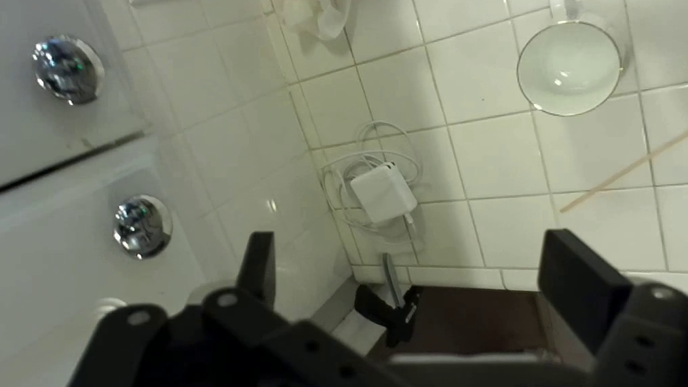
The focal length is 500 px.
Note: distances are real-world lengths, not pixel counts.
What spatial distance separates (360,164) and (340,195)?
0.252 ft

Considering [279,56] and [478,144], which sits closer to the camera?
[478,144]

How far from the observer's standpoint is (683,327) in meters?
0.108

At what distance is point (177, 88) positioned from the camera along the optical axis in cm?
63.0

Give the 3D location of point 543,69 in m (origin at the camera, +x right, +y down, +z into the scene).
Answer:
(0.196, -0.122, 0.501)

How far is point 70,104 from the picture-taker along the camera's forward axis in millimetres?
226

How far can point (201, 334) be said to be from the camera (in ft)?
0.364

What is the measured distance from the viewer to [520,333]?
1.822m

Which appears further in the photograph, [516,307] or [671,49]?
[516,307]

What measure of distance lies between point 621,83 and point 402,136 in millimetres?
276

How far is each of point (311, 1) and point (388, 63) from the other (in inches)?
5.30

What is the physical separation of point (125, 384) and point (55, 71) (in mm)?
174

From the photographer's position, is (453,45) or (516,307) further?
(516,307)

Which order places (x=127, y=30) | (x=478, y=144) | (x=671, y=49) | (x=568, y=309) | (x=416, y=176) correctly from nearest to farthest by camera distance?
(x=568, y=309) → (x=671, y=49) → (x=127, y=30) → (x=478, y=144) → (x=416, y=176)

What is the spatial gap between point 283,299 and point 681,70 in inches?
22.39

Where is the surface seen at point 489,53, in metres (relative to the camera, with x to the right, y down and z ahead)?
(0.174, -0.169, 0.607)

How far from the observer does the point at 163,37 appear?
24.30 inches

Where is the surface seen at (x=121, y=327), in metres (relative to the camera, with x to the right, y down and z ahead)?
(-0.046, 0.028, 0.102)

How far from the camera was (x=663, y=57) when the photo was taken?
1.715 feet

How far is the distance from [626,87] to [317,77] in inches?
15.91

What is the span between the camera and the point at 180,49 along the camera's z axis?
0.637m

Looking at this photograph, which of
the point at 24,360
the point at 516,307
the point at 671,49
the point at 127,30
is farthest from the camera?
the point at 516,307

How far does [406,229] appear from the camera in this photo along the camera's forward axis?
0.795 metres
